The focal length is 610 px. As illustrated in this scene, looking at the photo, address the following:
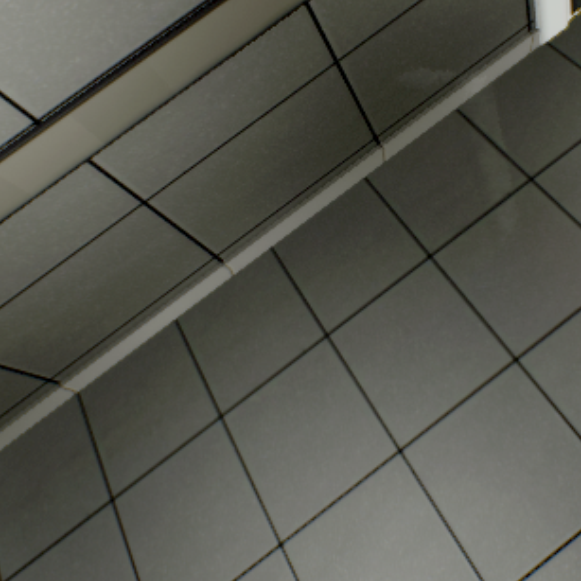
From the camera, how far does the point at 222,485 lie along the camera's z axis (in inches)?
93.3

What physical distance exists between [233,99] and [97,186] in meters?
0.51

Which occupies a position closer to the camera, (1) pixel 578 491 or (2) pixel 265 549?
(1) pixel 578 491

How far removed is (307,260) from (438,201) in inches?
23.2

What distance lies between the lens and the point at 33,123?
66.6 inches

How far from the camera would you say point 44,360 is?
2.53 m

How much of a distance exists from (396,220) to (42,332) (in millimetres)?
1390

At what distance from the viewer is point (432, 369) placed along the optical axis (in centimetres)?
218

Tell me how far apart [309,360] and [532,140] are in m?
1.24

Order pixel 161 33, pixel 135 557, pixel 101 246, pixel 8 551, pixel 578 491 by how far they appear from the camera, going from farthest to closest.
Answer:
pixel 8 551 → pixel 135 557 → pixel 101 246 → pixel 578 491 → pixel 161 33

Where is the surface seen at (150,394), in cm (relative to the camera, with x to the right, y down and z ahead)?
(-54, 39, 262)

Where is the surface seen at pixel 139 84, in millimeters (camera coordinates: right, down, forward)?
(-415, -581, 1672)

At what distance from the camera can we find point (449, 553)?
1.99 metres

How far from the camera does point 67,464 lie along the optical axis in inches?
105

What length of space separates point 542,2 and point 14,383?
2.56 meters

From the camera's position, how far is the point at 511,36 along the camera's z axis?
2.32 m

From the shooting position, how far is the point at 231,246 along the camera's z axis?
2.53 meters

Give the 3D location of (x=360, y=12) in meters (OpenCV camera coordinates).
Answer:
(0.23, -0.92, 1.87)

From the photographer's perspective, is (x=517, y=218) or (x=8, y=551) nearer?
(x=517, y=218)

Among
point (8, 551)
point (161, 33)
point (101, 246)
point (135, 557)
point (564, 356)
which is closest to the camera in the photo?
point (161, 33)

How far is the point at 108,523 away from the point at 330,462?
34.6 inches

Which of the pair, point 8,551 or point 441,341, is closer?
point 441,341

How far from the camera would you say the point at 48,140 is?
5.56 ft
